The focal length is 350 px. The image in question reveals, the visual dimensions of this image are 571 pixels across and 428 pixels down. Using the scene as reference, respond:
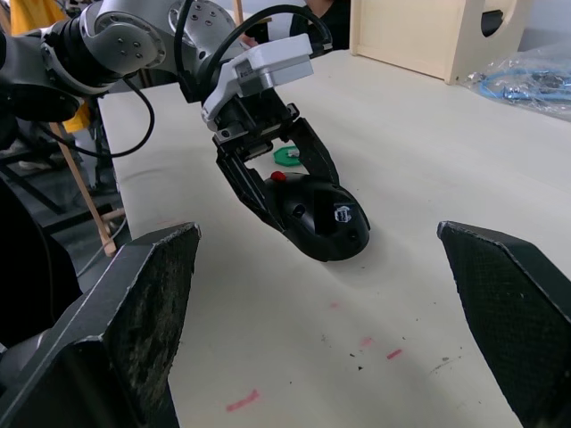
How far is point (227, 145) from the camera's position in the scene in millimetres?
262

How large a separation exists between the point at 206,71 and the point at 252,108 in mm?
46

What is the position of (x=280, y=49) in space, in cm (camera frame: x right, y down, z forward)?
(-0.2, -10.1, 21.7)

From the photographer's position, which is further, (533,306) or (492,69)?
(492,69)

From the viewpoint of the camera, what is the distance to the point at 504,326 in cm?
7.3

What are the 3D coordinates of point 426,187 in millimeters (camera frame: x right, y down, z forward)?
(151, -24, 365)

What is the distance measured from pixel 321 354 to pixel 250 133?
166 millimetres

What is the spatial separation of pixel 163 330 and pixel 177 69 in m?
0.274

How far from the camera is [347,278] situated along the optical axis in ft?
0.890

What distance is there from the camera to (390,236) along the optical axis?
0.306m

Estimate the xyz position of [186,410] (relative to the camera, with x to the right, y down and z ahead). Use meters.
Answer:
(-0.057, 0.119, 0.204)

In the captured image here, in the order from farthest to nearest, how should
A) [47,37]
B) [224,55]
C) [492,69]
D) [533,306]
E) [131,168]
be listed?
[492,69]
[131,168]
[47,37]
[224,55]
[533,306]

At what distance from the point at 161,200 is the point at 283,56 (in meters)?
0.238

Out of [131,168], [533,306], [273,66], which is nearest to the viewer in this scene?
[533,306]

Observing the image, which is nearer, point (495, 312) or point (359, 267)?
point (495, 312)

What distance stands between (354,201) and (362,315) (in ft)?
0.277

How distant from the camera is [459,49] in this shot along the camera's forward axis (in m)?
0.582

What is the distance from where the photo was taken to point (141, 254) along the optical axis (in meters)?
0.070

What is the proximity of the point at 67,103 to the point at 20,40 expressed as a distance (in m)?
0.062

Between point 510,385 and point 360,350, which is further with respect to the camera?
point 360,350

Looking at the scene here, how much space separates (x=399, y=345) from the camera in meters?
0.226

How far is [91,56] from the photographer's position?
29.9 centimetres

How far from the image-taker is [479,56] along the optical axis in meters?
0.606
